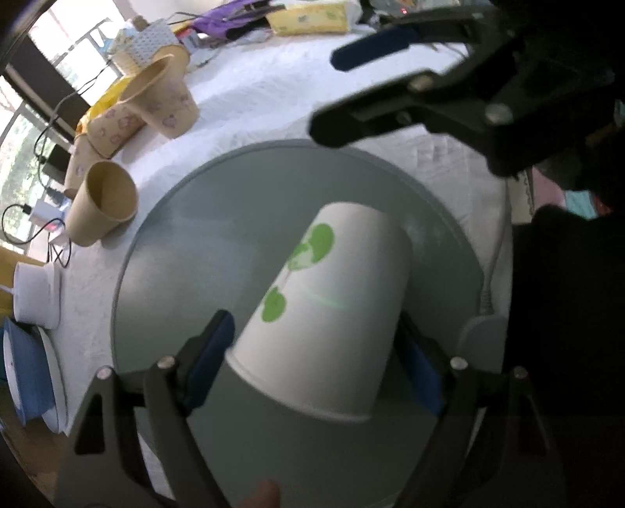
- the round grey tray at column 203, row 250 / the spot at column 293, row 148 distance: 10.7 centimetres
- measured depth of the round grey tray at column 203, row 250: 16.7 centimetres
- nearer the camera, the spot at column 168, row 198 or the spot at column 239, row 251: The spot at column 239, row 251
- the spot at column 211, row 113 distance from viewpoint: 21.8 centimetres
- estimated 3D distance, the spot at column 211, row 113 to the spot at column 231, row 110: 2.8 centimetres
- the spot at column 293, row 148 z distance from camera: 18.1 centimetres
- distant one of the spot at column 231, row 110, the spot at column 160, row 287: The spot at column 231, row 110
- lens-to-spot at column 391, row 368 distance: 12.4 centimetres
